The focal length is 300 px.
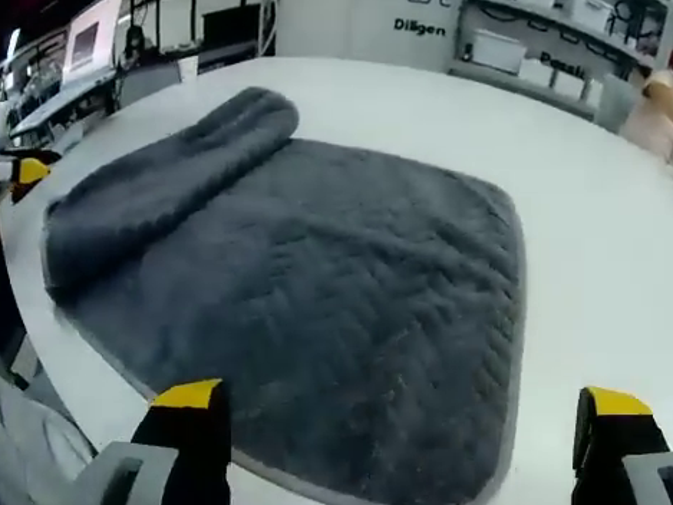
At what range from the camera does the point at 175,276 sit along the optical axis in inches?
6.64

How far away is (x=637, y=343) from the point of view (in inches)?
6.45

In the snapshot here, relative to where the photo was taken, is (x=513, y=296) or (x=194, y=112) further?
(x=194, y=112)

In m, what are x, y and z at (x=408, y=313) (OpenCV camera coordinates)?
(0.041, 0.036, 0.171)

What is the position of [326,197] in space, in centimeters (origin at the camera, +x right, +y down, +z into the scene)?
(-0.9, -4.4, 24.2)

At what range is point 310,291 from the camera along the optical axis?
0.17 metres

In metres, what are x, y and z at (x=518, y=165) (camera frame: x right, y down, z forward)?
(0.268, -0.133, 0.380)

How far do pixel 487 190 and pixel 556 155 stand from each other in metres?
0.36

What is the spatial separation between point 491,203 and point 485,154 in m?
0.15

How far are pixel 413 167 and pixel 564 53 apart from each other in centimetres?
189.0

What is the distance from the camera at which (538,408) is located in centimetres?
13.2

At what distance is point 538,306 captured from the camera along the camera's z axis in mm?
190

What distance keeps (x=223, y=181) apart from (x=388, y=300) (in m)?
0.17

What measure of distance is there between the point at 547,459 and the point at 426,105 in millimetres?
566

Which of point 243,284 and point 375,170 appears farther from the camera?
point 375,170

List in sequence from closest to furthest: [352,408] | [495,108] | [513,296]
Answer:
[352,408] < [513,296] < [495,108]

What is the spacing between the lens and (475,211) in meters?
0.26

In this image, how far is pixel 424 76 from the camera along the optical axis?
74.3 cm

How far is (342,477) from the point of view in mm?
103

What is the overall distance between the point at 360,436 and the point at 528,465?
0.09m

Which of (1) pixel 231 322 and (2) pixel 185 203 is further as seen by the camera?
(2) pixel 185 203

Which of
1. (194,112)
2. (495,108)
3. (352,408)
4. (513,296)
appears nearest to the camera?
(352,408)

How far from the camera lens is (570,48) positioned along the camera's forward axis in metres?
1.10
